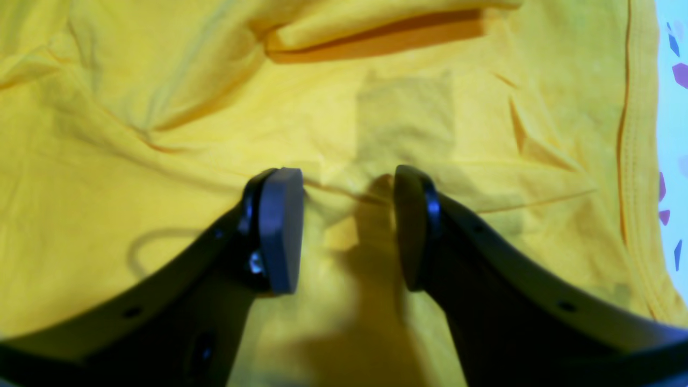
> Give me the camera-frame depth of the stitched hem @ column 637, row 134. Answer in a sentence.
The stitched hem @ column 637, row 134 appears at a camera distance of 13.6cm.
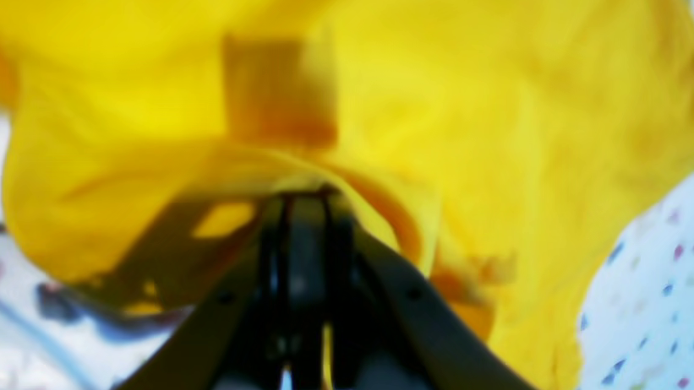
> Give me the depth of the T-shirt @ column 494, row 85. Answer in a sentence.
The T-shirt @ column 494, row 85 appears at a camera distance of 18.5cm.
